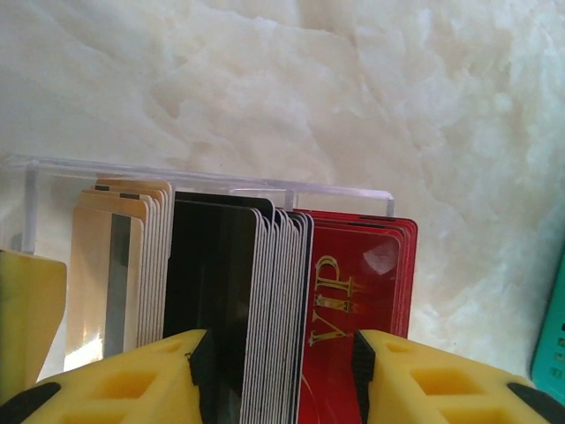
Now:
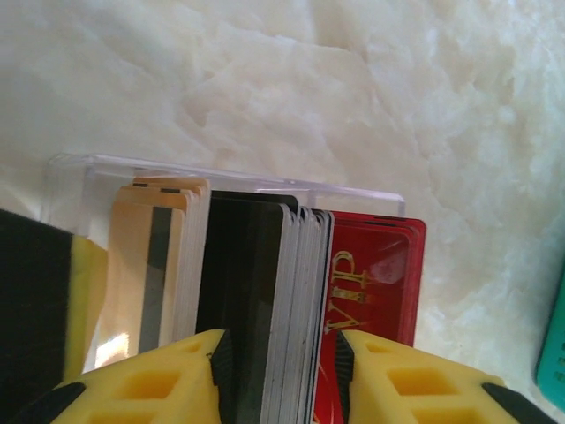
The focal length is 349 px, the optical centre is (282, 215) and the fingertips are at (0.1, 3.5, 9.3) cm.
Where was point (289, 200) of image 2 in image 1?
[263, 205]
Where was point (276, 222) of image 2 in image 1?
[249, 228]
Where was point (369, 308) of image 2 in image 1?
[357, 317]
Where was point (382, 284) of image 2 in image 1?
[370, 291]
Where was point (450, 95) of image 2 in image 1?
[444, 82]
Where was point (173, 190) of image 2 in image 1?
[132, 195]
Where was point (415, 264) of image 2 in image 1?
[405, 268]
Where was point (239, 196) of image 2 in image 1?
[209, 199]
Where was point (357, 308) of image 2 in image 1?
[344, 318]
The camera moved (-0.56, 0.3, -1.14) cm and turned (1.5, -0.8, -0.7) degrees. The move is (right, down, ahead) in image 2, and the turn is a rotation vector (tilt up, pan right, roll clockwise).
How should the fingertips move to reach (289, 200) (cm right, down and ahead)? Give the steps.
Match in image 1: (263, 205)
Lens distortion: small
Corrected for the turn = (263, 205) rotated by (-1.5, 0.8, 0.7) degrees = (268, 214)
Disparity in x = 268 - 289 = -21 px
Pixels from centre = 268 - 282 = -14 px
Depth = (focal length * move right - pixels from centre * move ahead) / disparity = (349 * (-0.56) - (-14) * (-1.14)) / (-21) = (-195.44 - 15.96) / (-21) = -211.4 / (-21) = 10.1 cm
Right of the camera = (x - centre x) * depth / focal length = (289 - 282) * 10.1 / 349 = 0.2 cm
Down from the camera = (y - centre y) * depth / focal length = (200 - 215) * 10.1 / 349 = -0.4 cm
Offset = (right, down, depth) - fingertips = (0.2, -0.4, 10.1) - (0.1, 3.5, 9.3) = (0.1, -3.9, 0.8) cm
Is that point where the fingertips would close? no
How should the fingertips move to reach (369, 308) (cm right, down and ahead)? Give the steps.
Match in image 1: (357, 317)
Lens distortion: small
Corrected for the turn = (357, 317) rotated by (-1.5, 0.8, 0.7) degrees = (361, 328)
Disparity in y = 328 - 308 = 20 px
Pixels from centre = 328 - 215 = 113 px
Depth = (focal length * move down - pixels from centre * move ahead) / disparity = (349 * 0.3 - 113 * (-1.14)) / 20 = (104.7 - (-128.82)) / 20 = 233.52 / 20 = 11.7 cm
Right of the camera = (x - centre x) * depth / focal length = (369 - 282) * 11.7 / 349 = 2.9 cm
Down from the camera = (y - centre y) * depth / focal length = (308 - 215) * 11.7 / 349 = 3.1 cm
Offset = (right, down, depth) - fingertips = (2.9, 3.1, 11.7) - (0.1, 3.5, 9.3) = (2.8, -0.4, 2.4) cm
Is that point where the fingertips would close? no
